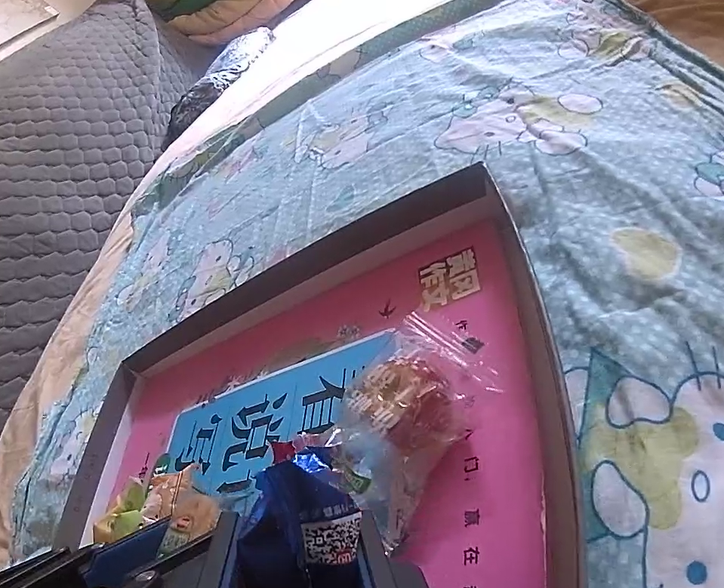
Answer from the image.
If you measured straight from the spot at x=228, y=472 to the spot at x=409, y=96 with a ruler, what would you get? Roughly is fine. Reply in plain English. Going straight from the spot at x=228, y=472 to the spot at x=409, y=96 covers 343 millimeters.
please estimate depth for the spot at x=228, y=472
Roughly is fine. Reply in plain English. The photo places the spot at x=228, y=472 at a depth of 214 millimeters.
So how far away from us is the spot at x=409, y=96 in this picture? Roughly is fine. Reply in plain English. Seen from the camera, the spot at x=409, y=96 lies at a depth of 393 millimeters.
